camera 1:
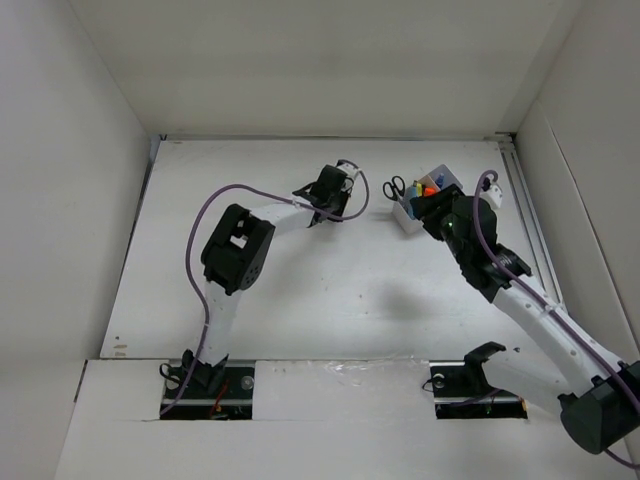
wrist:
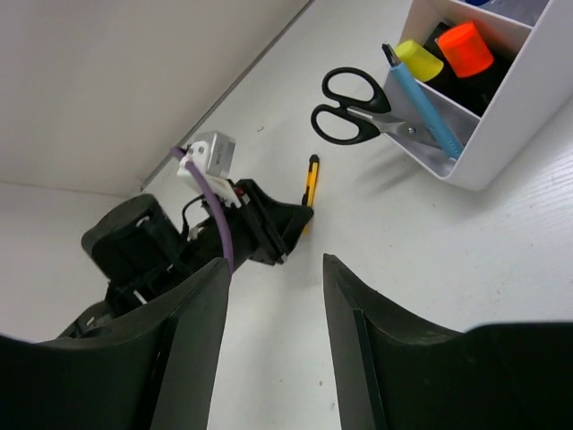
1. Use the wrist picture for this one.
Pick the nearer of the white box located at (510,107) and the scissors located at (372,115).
the white box
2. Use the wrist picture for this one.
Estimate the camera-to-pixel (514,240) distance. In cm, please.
28.6cm
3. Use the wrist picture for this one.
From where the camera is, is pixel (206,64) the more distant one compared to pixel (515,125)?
yes
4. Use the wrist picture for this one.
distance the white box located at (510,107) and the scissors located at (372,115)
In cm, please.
10.4cm
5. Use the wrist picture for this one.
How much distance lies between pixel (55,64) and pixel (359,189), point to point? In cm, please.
49.9cm
